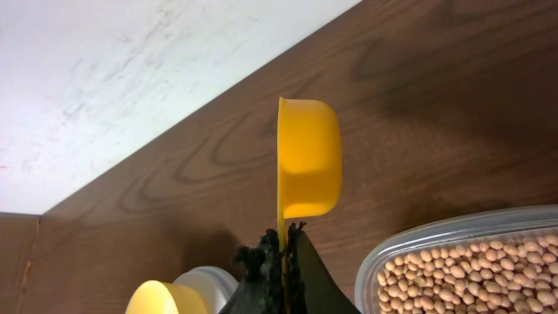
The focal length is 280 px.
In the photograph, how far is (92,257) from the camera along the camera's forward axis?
59.9 cm

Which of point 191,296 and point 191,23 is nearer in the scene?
point 191,296

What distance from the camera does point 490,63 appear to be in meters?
0.24

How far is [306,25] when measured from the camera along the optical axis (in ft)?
1.21

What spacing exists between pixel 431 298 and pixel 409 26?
0.860 feet

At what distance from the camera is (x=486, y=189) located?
0.22 meters

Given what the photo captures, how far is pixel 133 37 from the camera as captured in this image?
0.34 metres

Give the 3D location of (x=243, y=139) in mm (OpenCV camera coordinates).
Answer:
(-47, -24, 409)

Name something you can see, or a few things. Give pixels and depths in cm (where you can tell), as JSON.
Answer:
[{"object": "clear plastic tub", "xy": [436, 234]}, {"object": "yellow plastic scoop", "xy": [307, 156], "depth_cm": 10.1}]

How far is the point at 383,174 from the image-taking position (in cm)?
27.6

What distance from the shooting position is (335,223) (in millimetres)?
292

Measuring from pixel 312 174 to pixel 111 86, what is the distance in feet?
1.37

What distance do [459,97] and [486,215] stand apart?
131 mm

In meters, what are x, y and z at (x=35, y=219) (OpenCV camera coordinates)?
(-0.746, 0.198, 0.867)

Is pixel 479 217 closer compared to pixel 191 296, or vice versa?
pixel 479 217

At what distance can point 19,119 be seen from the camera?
44.3 cm

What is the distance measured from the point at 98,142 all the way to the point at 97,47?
253 mm

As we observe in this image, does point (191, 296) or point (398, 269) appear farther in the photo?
point (191, 296)
